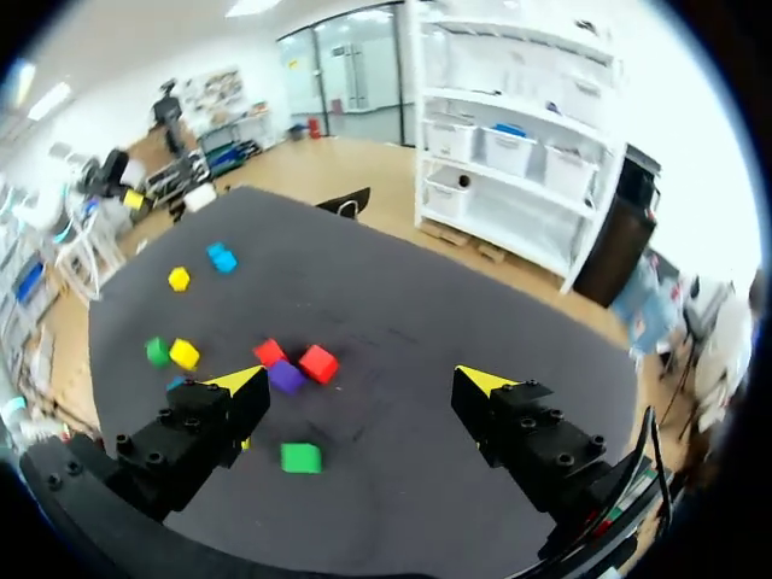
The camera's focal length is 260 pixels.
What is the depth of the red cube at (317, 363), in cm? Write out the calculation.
Real size ≈ 4.2 cm
Edge pixels: (304, 355), (334, 374)
Size in the image = √((334 − 304)² + (374 − 355)²) = 36 px
Depth = focal length × real size ÷ size in the image = 260 × 4.2 ÷ 36 = 30.3 cm
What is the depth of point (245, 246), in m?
0.503
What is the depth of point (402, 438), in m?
0.237
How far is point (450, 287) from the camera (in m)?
0.389
